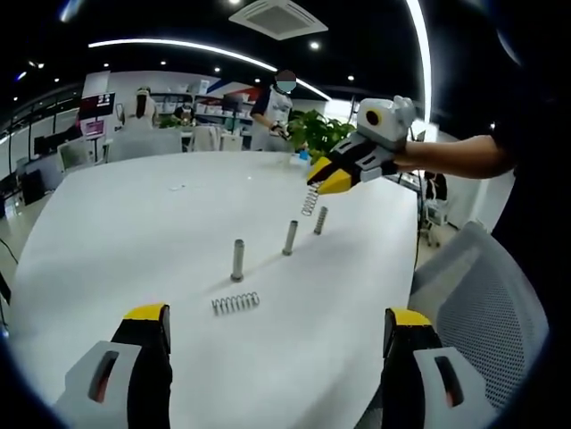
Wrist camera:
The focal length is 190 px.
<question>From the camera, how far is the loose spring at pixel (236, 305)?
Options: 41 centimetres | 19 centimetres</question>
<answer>19 centimetres</answer>
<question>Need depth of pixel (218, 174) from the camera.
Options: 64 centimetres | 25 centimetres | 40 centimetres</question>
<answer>64 centimetres</answer>
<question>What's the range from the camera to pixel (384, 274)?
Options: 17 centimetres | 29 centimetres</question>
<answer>29 centimetres</answer>
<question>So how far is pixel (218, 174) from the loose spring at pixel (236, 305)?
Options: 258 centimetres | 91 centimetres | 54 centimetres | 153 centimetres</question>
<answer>54 centimetres</answer>
